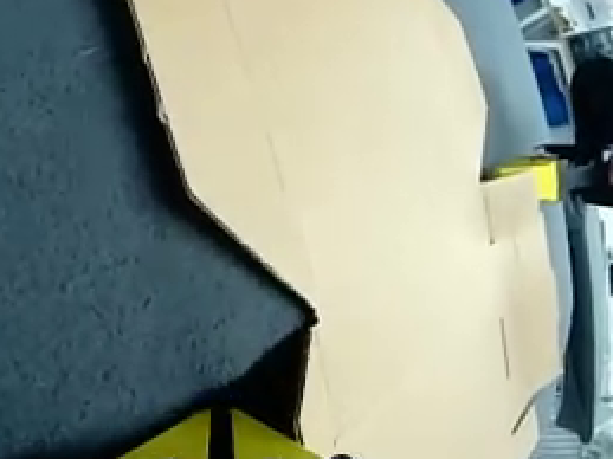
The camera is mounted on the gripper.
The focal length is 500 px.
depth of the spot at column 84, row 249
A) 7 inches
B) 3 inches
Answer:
B
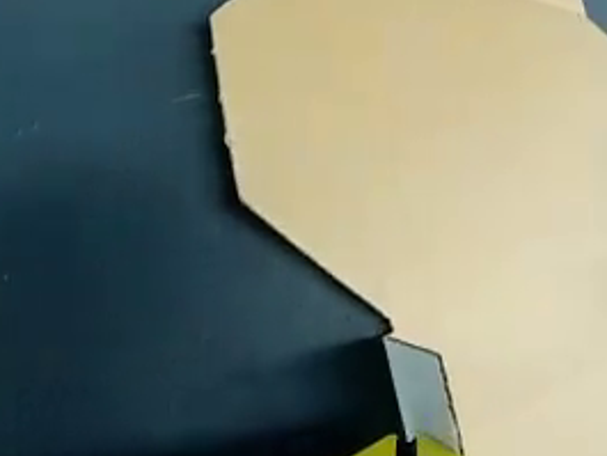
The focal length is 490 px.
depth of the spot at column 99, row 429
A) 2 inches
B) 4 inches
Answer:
B
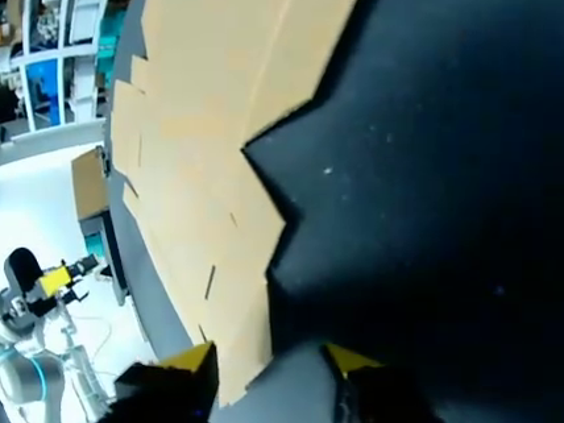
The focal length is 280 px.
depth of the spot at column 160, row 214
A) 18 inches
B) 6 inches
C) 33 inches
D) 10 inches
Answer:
D
